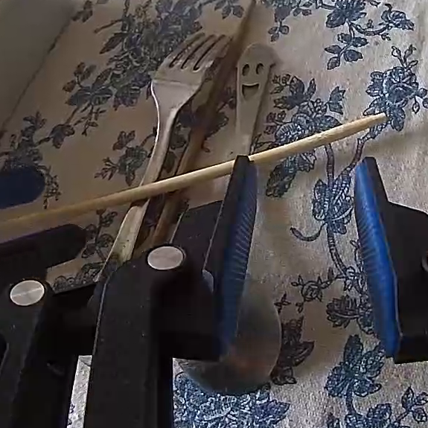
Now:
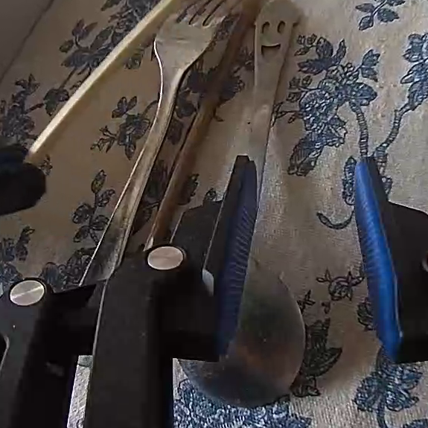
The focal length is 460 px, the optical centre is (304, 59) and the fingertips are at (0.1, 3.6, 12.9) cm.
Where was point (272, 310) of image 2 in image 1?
[252, 310]
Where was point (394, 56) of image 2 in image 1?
[358, 91]
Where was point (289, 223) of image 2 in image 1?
[267, 236]
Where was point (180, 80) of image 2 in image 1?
[174, 117]
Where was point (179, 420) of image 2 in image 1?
[176, 409]
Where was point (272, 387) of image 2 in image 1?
[255, 377]
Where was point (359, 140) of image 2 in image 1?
[326, 165]
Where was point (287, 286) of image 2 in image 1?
[266, 289]
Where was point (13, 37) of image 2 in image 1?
[20, 78]
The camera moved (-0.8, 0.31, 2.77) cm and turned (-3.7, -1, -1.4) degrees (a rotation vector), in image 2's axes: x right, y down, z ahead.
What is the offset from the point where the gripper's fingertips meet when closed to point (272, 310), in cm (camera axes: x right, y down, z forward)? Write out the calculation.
Match in image 1: (252, 310)
Lens distortion: too large to triangulate
Estimated depth ≈ 11.8 cm
Right of the camera ≈ -0.9 cm
Down from the camera ≈ 7.2 cm
Offset = (right, down, depth) − fingertips = (-0.9, 7.2, 11.8) − (0.1, 3.6, 12.9) = (-1.0, 3.6, -1.1) cm
Would closing now pinch that exact spot? no
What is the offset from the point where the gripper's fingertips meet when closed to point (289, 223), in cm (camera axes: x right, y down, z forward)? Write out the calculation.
Match in image 1: (267, 236)
Lens distortion: too large to triangulate
Estimated depth ≈ 14.8 cm
Right of the camera ≈ -0.5 cm
Down from the camera ≈ 5.5 cm
Offset = (right, down, depth) − fingertips = (-0.5, 5.5, 14.8) − (0.1, 3.6, 12.9) = (-0.6, 1.9, 1.9) cm
Would closing now pinch that exact spot? no
